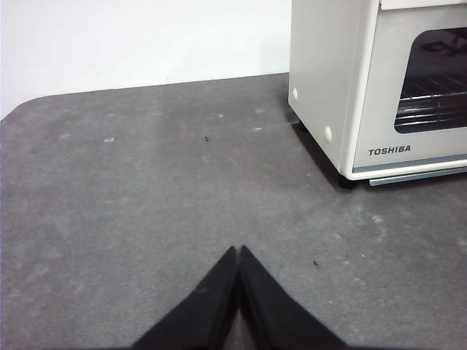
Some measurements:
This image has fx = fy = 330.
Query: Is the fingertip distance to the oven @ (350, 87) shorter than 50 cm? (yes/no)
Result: Yes.
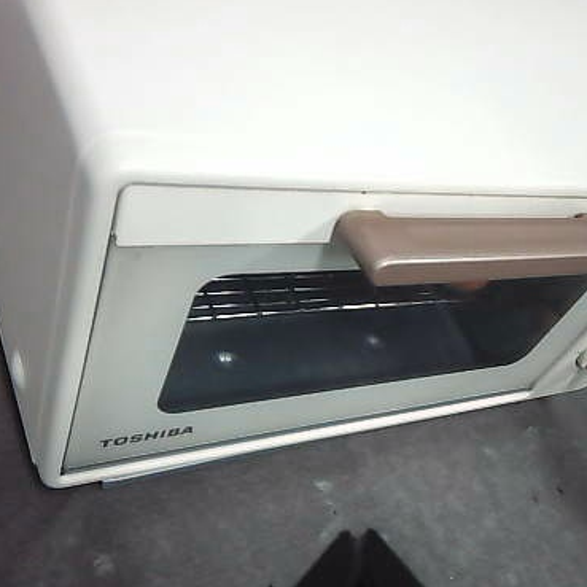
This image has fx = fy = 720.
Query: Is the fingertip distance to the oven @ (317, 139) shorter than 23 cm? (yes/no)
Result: Yes.
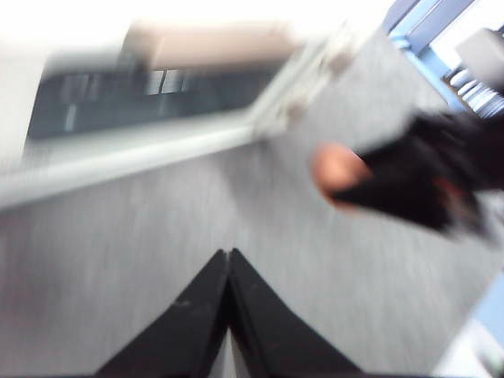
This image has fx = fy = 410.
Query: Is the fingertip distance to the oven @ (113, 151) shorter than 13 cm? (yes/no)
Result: No.
